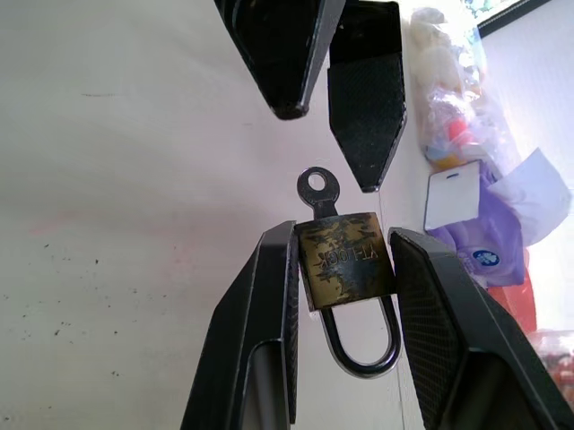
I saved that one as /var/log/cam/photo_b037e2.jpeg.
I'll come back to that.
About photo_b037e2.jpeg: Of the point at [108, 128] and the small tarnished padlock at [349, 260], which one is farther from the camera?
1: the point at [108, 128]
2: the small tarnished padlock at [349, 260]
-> 1
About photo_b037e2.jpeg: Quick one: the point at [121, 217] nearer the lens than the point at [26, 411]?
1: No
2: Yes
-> 1
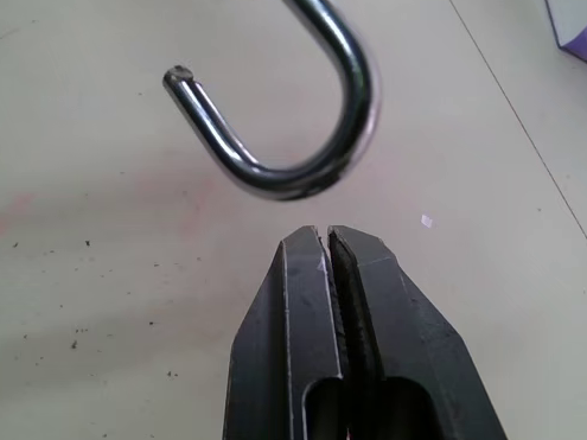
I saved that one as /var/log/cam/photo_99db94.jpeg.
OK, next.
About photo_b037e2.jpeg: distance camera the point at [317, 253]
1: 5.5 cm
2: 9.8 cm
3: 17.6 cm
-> 2
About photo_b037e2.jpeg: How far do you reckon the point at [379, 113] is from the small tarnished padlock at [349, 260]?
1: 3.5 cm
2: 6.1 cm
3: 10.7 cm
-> 2
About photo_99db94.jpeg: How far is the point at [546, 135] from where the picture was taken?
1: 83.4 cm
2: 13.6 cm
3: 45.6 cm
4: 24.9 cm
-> 4
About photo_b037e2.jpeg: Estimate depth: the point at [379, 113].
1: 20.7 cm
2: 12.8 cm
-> 2
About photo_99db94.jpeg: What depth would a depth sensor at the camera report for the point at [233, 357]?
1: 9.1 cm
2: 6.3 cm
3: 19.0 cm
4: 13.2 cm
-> 2
